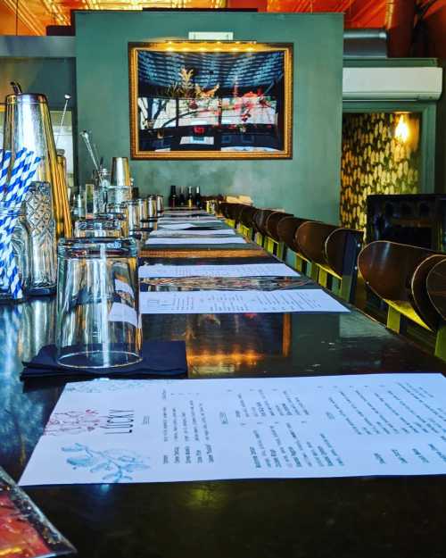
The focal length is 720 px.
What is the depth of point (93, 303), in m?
0.81
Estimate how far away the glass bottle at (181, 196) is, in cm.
692.6
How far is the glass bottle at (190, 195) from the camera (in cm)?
684.0
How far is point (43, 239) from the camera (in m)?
1.28
